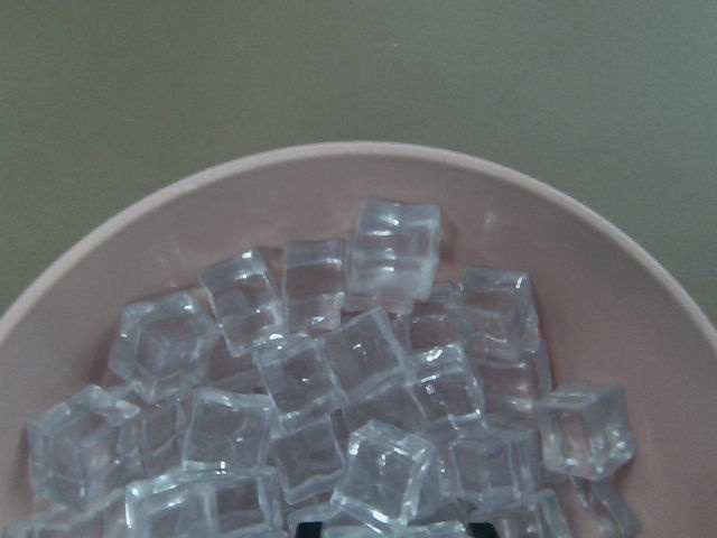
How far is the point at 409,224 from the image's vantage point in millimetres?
146

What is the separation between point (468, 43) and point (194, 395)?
7.72 inches

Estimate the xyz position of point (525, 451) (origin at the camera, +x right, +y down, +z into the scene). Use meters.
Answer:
(0.050, 0.054, 0.156)

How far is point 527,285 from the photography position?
0.160 metres

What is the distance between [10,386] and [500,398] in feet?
0.434

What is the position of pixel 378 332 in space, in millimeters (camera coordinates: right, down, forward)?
(6, 19, 160)

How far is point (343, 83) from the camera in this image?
23.3 cm

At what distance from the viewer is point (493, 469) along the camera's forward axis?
0.505 ft

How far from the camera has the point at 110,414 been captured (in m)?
0.139

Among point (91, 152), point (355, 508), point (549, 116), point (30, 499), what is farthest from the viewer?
point (549, 116)

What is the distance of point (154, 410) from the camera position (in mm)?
146

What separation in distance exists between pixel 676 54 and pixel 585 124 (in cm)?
6.4

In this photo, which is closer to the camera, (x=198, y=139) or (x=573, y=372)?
(x=573, y=372)

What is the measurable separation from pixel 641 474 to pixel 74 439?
0.159m

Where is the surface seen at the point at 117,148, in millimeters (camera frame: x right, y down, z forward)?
(-101, -52, 218)

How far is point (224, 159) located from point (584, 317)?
15.4 centimetres

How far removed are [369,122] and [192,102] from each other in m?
0.077

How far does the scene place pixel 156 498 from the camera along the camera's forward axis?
140mm

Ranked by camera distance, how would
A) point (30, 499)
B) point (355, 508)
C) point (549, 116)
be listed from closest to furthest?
1. point (30, 499)
2. point (355, 508)
3. point (549, 116)

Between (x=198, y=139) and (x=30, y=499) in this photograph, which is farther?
(x=198, y=139)

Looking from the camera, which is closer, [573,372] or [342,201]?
[342,201]

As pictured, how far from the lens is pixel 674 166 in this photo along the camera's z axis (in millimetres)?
242

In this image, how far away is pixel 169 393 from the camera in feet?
0.484
